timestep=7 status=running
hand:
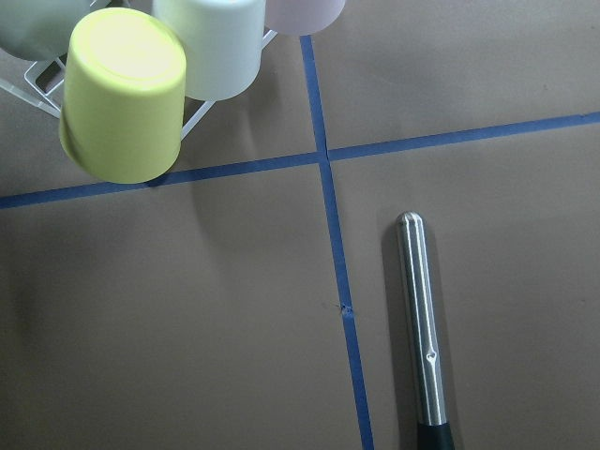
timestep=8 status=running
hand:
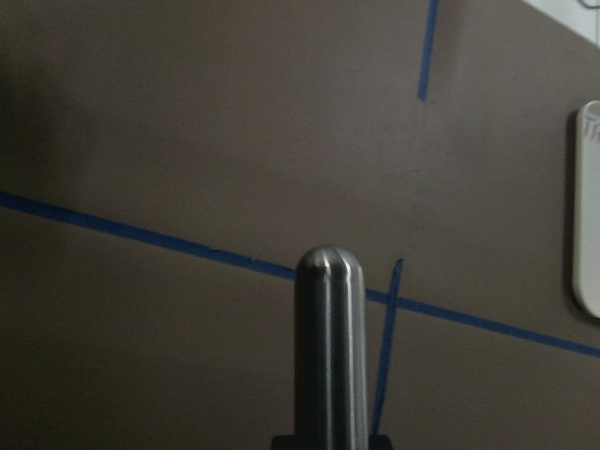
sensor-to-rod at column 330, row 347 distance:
113mm
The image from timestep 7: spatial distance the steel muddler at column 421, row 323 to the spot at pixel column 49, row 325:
309mm
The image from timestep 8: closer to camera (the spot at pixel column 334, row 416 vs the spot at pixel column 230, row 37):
the spot at pixel column 334, row 416
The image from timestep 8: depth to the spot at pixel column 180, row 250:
324mm
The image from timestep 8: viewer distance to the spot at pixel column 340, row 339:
114mm
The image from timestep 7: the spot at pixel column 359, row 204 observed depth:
376mm
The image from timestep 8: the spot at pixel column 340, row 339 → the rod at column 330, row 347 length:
3mm
